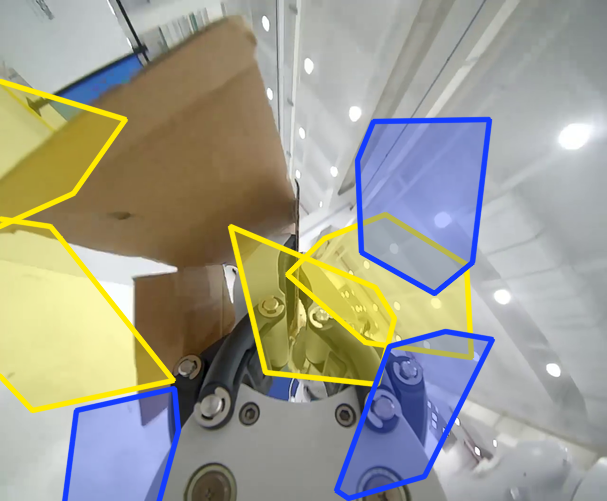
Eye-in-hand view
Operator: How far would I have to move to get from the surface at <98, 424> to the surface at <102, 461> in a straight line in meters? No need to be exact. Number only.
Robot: 0.04
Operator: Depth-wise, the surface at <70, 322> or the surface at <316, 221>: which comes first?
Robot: surface at <70, 322>
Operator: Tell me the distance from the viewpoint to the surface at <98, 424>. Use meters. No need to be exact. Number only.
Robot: 0.25
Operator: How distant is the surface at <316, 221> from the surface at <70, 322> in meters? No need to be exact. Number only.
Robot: 6.60
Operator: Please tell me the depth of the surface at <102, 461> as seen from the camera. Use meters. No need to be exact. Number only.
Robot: 0.22
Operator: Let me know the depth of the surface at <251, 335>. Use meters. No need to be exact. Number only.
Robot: 0.08
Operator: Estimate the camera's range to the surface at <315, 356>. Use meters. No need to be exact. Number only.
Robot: 0.09
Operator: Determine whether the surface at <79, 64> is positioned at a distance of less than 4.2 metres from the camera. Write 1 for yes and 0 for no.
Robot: 1
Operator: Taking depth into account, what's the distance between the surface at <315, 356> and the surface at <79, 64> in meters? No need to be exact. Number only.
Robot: 3.06
